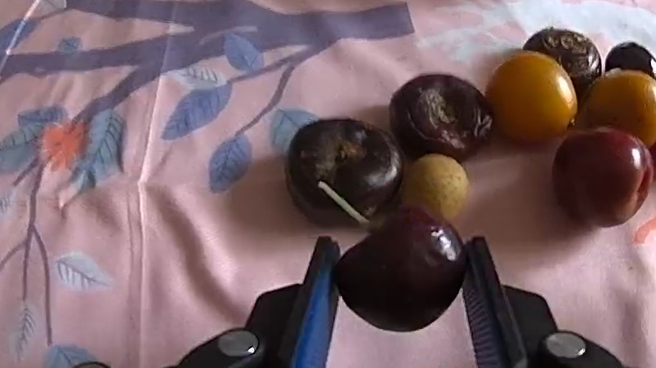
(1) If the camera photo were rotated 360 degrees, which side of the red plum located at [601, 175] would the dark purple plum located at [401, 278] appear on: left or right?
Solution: left
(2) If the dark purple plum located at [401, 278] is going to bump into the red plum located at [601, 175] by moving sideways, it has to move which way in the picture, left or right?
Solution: right
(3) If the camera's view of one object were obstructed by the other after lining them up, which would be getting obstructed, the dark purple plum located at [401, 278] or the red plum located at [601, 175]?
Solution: the red plum
